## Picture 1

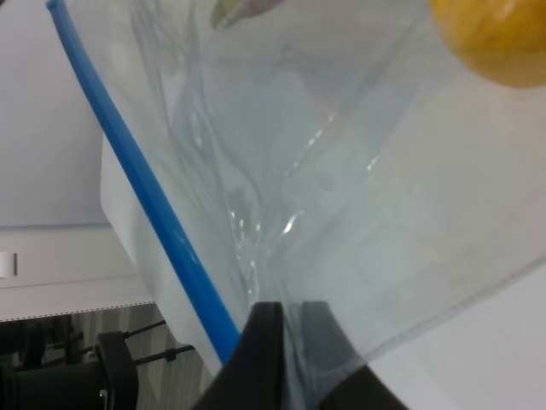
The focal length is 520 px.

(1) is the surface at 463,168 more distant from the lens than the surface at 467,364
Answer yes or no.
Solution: yes
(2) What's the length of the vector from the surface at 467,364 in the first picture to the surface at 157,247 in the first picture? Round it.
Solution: around 49 cm
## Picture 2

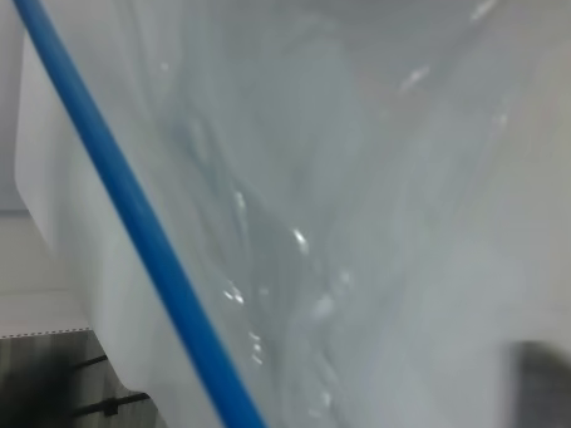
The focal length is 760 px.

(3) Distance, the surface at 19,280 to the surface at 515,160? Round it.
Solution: around 128 cm
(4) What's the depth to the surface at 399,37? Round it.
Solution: around 29 cm
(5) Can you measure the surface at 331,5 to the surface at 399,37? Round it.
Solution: around 4 cm
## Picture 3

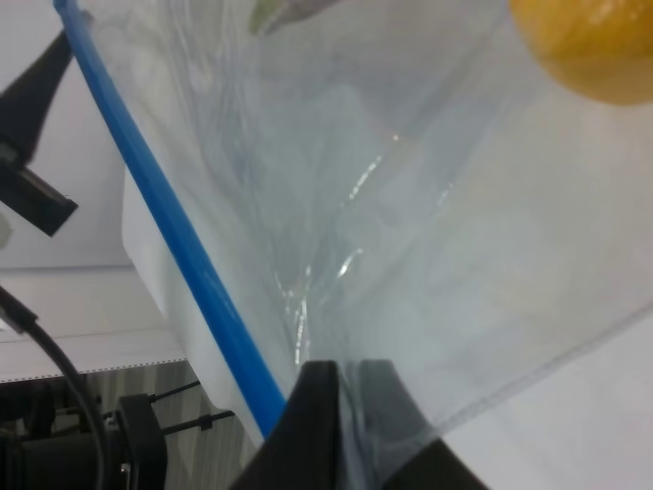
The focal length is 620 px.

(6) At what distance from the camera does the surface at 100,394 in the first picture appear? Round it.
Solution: around 10 cm
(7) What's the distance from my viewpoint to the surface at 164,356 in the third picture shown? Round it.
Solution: around 152 cm
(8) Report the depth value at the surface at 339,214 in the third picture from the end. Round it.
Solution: around 29 cm
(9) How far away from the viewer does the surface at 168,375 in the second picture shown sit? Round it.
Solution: around 46 cm
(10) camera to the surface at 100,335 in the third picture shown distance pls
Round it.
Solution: around 140 cm
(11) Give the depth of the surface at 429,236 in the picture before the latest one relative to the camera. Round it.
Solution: around 27 cm
